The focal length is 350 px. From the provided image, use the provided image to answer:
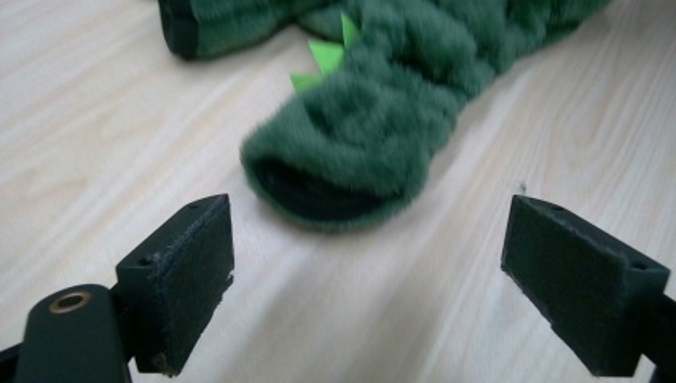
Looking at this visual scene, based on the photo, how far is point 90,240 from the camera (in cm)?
13.4

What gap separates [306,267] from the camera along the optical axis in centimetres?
13.1

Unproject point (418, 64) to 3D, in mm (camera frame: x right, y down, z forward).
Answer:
(35, -55, 149)

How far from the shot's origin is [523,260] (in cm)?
8.1

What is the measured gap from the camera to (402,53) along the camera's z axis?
0.148 metres

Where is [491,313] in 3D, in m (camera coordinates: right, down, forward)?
(0.056, 0.044, 0.125)

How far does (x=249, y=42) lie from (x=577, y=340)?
0.586 ft

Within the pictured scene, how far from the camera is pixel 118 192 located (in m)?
0.143

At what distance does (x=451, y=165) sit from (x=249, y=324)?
105 mm

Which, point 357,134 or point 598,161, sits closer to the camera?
point 357,134

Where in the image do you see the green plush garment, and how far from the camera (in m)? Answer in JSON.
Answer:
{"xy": [375, 130], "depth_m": 0.129}

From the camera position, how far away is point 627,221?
0.143m

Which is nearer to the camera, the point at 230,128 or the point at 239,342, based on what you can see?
the point at 239,342

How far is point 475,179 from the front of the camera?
0.151m

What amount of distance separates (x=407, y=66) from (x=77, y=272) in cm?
15.4

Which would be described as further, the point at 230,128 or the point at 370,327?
the point at 230,128

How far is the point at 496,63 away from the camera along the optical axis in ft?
0.544

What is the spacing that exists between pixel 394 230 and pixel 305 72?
94 millimetres
